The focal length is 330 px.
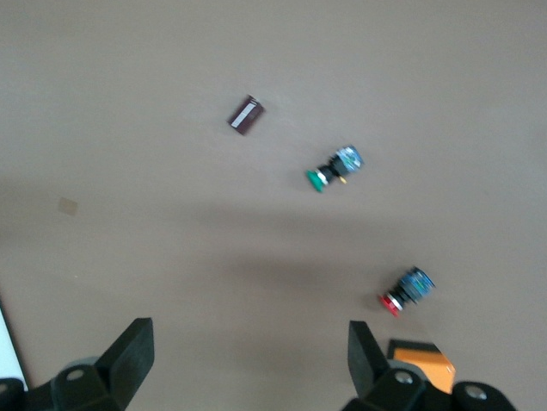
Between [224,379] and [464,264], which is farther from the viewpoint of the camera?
[224,379]

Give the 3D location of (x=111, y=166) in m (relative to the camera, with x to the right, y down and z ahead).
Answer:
(-0.252, -0.060, 0.517)

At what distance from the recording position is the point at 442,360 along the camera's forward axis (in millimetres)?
492

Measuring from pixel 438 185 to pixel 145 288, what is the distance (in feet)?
1.606

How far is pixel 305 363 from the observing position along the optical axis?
550 mm

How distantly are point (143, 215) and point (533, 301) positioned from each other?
0.635 metres

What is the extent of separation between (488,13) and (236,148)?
408 millimetres

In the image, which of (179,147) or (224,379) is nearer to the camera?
(179,147)

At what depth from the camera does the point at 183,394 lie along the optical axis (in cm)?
56.6

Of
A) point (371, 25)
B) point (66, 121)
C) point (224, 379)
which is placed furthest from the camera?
point (224, 379)

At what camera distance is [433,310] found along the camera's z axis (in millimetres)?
530

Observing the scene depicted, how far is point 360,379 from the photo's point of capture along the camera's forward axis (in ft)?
0.418

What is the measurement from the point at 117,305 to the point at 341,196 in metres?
0.406

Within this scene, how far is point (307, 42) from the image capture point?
482 mm

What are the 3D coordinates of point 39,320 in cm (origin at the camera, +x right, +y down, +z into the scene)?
(-39.3, 19.4, 55.7)

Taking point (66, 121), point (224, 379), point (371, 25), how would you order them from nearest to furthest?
point (371, 25), point (66, 121), point (224, 379)

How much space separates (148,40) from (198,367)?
1.718 feet

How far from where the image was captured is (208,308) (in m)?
0.543

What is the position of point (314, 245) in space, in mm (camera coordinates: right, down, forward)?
(64, 62, 522)

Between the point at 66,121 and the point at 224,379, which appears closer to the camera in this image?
the point at 66,121

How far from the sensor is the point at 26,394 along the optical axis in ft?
0.344

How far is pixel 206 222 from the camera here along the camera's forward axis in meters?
0.523

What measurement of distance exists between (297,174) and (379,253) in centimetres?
18.0
